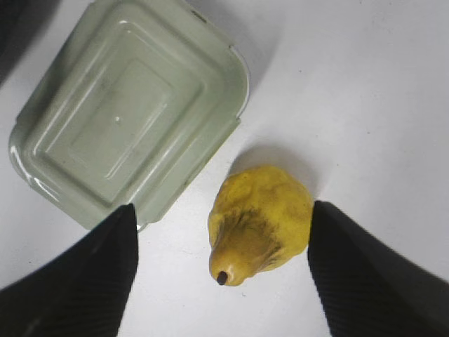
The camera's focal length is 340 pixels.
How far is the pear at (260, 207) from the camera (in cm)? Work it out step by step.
True size: about 6.8 cm
Endpoints: (260, 165), (260, 272)
Size in pixels = 272 - 165 = 107 px
Distance = focal length * true size / size in pixels = 340 * 6.8 / 107 = 21.6 cm
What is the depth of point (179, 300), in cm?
29.6
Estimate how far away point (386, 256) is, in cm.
8.4
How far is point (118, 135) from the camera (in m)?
0.21
